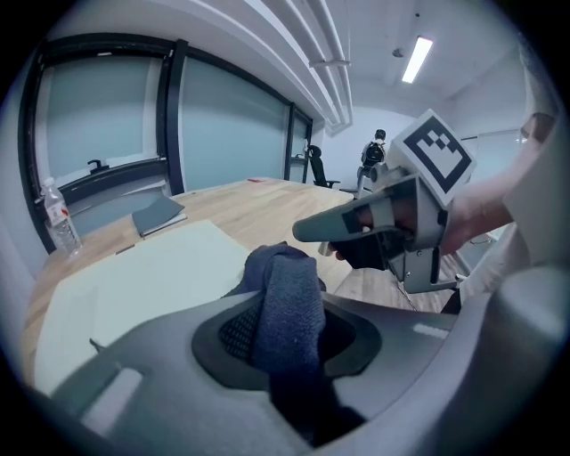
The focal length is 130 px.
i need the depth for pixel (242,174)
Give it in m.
1.40 m
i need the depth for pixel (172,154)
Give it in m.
0.66 m
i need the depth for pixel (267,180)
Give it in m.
0.99 m
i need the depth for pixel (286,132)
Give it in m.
1.84 m
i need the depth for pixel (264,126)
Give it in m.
1.42 m
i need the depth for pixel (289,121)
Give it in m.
1.77 m
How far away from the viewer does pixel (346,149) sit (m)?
2.99 m
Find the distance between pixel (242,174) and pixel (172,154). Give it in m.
0.79 m
